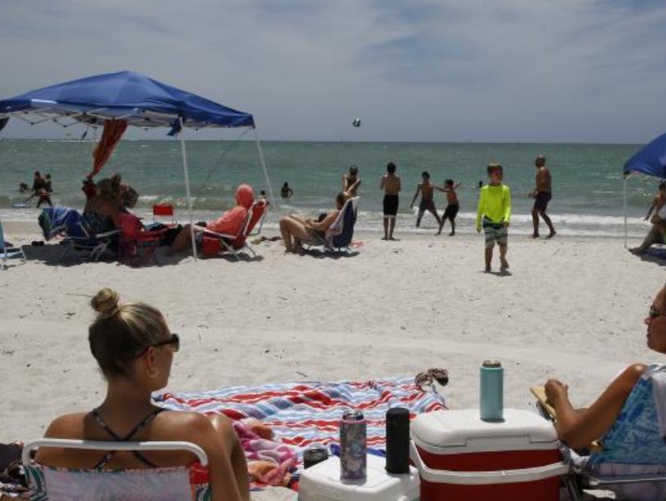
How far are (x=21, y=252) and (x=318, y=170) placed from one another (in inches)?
1455

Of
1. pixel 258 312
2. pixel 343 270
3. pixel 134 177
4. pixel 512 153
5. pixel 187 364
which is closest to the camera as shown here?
pixel 187 364

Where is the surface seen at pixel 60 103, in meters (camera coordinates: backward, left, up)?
(-9.14, 3.35, 1.81)

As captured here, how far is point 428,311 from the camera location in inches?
272

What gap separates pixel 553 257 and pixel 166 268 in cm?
507

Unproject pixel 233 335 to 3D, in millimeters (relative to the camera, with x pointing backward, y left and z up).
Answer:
(-6004, 796, -682)

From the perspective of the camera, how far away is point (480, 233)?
14.7 metres

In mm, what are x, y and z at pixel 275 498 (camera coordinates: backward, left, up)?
(-3222, 247, -1055)

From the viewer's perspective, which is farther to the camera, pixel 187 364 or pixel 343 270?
pixel 343 270

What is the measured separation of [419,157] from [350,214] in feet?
177

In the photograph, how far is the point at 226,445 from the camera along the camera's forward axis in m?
2.18

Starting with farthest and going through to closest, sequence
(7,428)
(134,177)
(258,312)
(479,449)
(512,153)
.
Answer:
(512,153) > (134,177) > (258,312) > (7,428) > (479,449)

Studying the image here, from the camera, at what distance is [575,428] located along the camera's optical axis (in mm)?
2594

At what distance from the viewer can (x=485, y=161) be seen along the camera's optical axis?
2340 inches

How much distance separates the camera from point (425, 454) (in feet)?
8.47

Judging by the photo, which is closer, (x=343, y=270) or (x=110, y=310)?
(x=110, y=310)

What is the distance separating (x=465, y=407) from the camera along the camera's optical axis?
4.33 meters

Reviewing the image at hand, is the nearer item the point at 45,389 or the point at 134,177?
the point at 45,389

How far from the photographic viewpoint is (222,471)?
2.11 m

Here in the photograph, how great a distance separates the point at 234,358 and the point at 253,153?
61.6 meters

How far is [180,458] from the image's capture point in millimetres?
2067

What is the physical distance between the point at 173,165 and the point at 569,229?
1344 inches

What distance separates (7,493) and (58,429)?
0.71 metres
